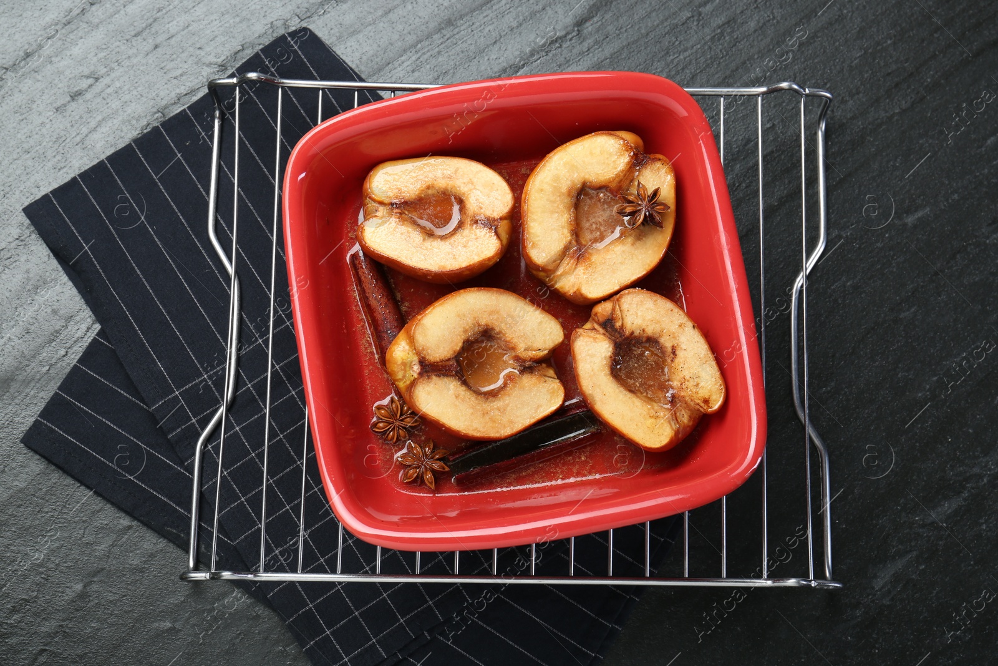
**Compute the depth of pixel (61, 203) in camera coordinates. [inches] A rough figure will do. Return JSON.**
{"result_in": 19}

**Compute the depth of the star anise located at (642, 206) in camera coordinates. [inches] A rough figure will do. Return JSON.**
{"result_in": 16}

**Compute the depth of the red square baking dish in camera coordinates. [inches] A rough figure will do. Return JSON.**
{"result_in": 17}

